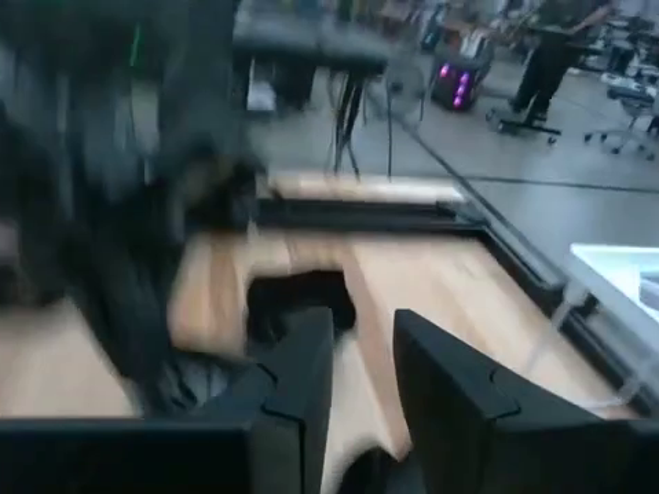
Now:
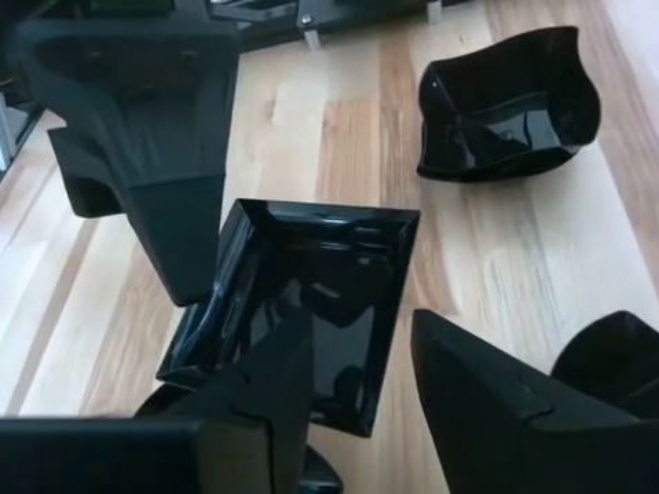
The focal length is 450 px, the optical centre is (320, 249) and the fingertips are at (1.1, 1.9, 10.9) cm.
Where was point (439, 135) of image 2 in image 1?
[259, 322]
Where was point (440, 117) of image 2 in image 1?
[260, 311]
